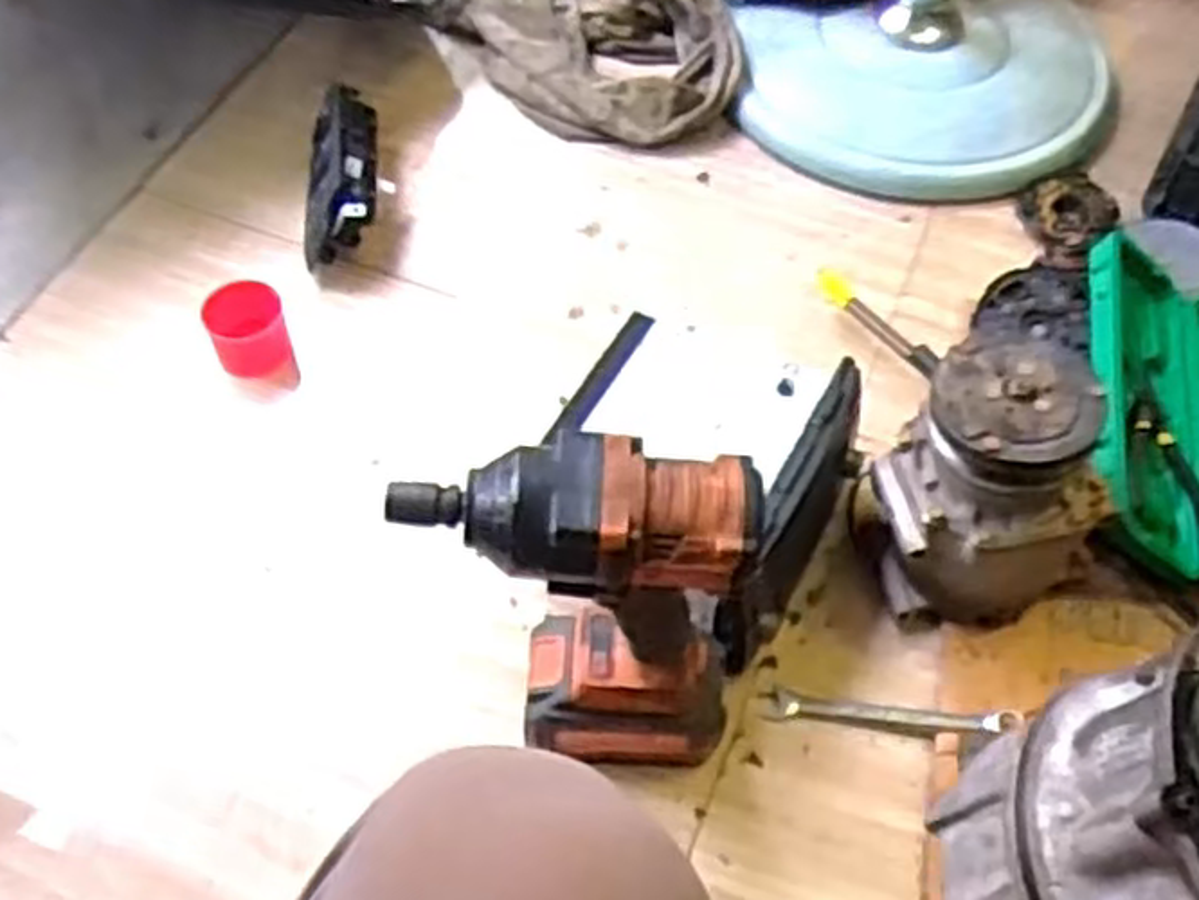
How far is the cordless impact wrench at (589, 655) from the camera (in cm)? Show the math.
Edge pixels: (384, 515), (762, 515)
Actual size across the view ≈ 22.0 cm
Size in pixels = 762 − 384 = 378 px
Focal length ≈ 1250 px
Distance = focal length × actual size / size in pixels = 1250 × 22.0 / 378 = 72.8 cm
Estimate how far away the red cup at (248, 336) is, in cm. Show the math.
Edge pixels: (248, 279), (248, 380)
Actual size across the view ≈ 8.4 cm
Size in pixels = 380 − 279 = 101 px
Distance = focal length × actual size / size in pixels = 1250 × 8.4 / 101 = 104.0 cm
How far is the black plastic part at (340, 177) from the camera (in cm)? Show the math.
Edge pixels: (340, 83), (328, 265)
Actual size across the view ≈ 16.7 cm
Size in pixels = √((340 − 328)² + (265 − 83)²) = 182 px
Distance = focal length × actual size / size in pixels = 1250 × 16.7 / 182 = 114.7 cm
